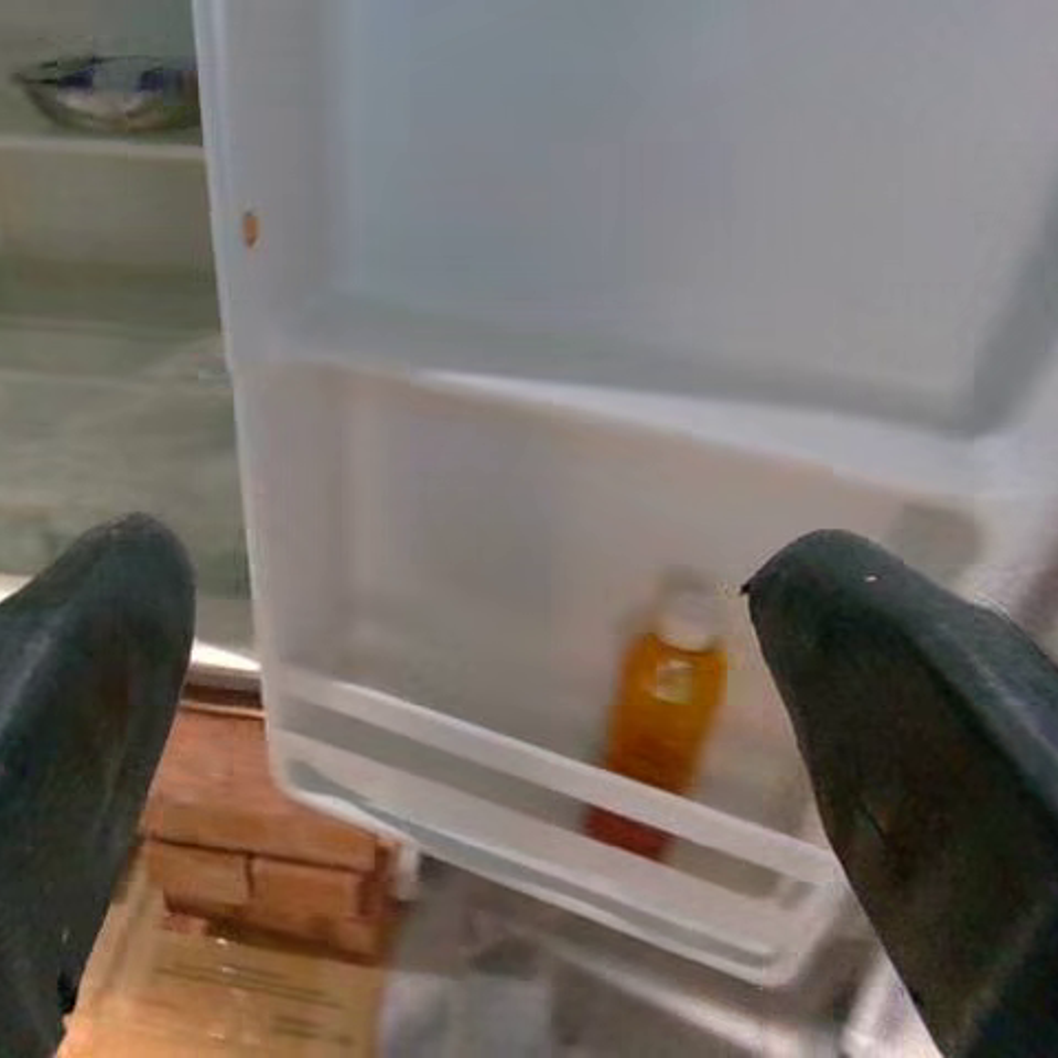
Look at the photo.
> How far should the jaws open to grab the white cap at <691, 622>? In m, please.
0.031 m
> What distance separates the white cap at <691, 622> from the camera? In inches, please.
17.8 in
